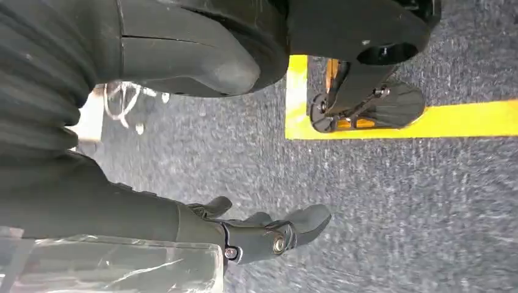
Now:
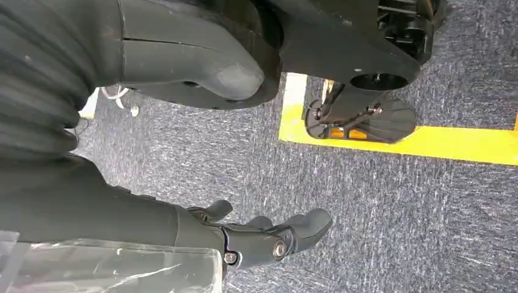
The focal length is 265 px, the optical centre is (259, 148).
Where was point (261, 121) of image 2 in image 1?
[265, 123]
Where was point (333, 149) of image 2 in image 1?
[342, 142]
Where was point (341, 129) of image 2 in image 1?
[348, 120]
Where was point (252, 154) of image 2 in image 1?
[260, 157]
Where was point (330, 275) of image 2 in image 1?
[354, 271]
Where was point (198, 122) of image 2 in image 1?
[203, 131]
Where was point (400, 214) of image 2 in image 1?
[419, 199]
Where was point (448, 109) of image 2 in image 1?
[456, 86]
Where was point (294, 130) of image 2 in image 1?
[300, 128]
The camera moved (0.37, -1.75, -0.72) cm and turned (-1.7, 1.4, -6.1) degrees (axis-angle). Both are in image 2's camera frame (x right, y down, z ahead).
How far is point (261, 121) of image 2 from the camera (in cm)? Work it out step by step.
Same point in image 1: (265, 123)
Lens distortion: small
Without the rotation = (265, 123) rotated by (1.7, -1.4, 6.1) degrees = (262, 116)
Parallax in y = 116 - 121 = -5 px, too small to triangulate
Depth ≈ 79.4 cm
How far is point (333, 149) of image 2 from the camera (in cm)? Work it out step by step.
Same point in image 1: (342, 142)
Lens distortion: small
Without the rotation = (342, 142) rotated by (1.7, -1.4, 6.1) degrees = (336, 143)
Parallax in y = 143 - 149 = -6 px, too small to triangulate
Depth ≈ 65.7 cm
